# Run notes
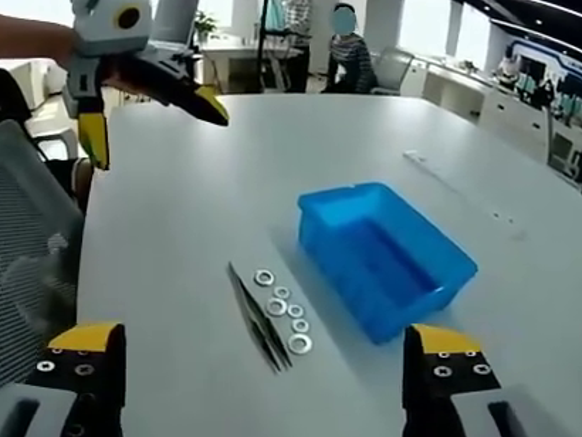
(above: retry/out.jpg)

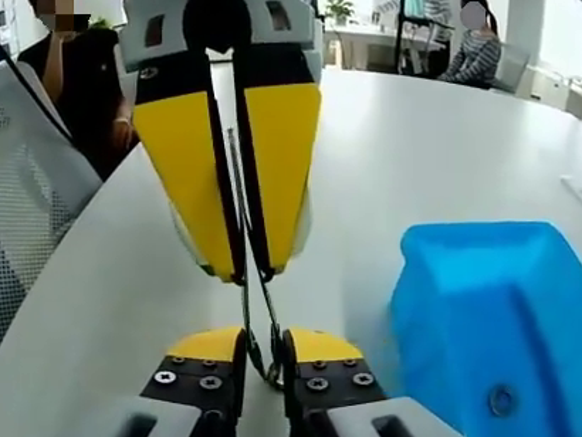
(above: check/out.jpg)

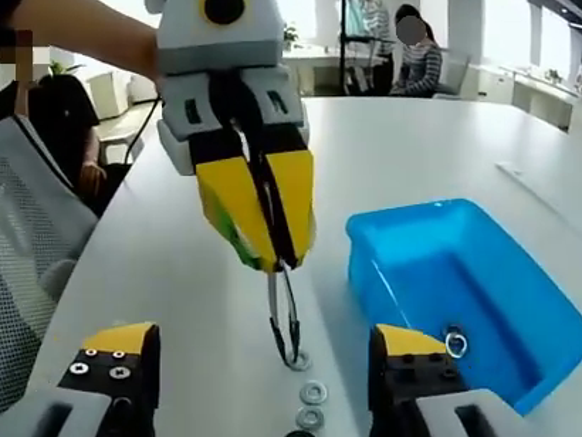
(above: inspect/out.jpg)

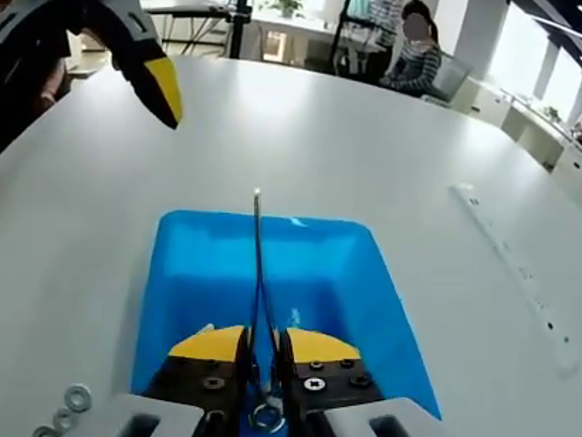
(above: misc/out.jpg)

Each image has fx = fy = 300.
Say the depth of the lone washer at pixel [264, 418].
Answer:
128 millimetres, roughly.
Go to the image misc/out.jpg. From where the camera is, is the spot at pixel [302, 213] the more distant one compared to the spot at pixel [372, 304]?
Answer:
Yes.
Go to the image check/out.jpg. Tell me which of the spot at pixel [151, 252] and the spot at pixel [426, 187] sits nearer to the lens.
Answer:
Should be the spot at pixel [151, 252].
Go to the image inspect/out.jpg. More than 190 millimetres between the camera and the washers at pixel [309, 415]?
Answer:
No.
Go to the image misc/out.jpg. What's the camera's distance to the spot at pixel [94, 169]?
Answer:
Maybe 240 millimetres.
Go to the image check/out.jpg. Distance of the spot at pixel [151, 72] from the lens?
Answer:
76 millimetres or so.
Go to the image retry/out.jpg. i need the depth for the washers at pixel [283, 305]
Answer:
Maybe 263 millimetres.
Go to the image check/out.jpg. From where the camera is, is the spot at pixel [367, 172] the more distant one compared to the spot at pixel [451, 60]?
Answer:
No.
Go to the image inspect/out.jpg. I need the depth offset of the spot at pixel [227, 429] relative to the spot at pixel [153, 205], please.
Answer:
-190 millimetres, approximately.
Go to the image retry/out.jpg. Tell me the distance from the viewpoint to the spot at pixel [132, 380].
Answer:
Maybe 180 millimetres.
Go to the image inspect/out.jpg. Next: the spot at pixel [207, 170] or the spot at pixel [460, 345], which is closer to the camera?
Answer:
The spot at pixel [207, 170], it seems.
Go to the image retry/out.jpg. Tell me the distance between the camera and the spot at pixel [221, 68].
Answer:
Somewhere near 2746 millimetres.
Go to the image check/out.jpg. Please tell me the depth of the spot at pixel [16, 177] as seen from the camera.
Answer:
Estimated at 174 millimetres.
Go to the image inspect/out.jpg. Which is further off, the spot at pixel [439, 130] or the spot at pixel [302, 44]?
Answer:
I'd go with the spot at pixel [302, 44].
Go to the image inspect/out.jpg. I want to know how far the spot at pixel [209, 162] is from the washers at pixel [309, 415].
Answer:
That's roughly 146 millimetres.
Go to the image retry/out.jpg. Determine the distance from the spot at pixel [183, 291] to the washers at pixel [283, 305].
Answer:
approx 92 millimetres
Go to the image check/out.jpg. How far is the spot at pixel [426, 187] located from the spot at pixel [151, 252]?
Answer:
It comes to 243 millimetres.
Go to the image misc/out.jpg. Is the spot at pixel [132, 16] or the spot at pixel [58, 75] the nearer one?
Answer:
The spot at pixel [132, 16] is nearer.
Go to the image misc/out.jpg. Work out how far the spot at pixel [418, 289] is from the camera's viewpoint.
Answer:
Depth: 224 millimetres.
